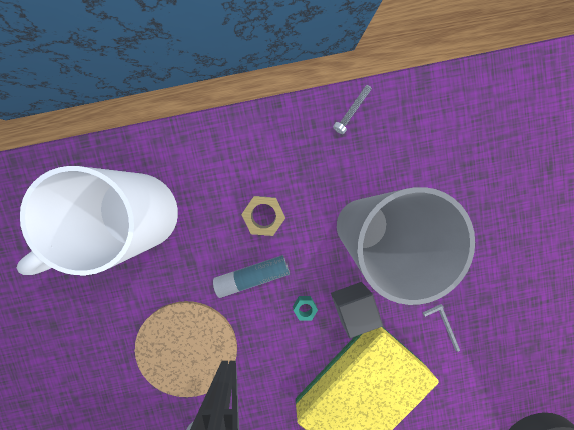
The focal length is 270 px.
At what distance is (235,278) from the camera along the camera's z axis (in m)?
0.229

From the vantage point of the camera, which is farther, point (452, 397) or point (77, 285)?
point (452, 397)

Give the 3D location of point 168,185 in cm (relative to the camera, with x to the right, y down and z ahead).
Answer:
(-10.4, -2.6, 23.5)

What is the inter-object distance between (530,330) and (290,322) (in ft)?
0.784

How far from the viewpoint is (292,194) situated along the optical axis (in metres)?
0.241

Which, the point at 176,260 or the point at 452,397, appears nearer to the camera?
the point at 176,260

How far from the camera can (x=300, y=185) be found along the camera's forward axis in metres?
0.240

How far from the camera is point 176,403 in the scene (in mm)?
255

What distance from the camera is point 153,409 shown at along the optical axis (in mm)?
255

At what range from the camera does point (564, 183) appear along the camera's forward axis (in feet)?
0.827

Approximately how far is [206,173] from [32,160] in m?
0.147

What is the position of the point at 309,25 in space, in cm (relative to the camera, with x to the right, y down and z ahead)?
(6.2, -54.7, 77.9)

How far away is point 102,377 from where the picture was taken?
9.80 inches

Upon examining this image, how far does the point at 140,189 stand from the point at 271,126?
0.385 feet

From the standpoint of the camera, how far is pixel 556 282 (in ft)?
0.858

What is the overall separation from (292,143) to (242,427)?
0.278m
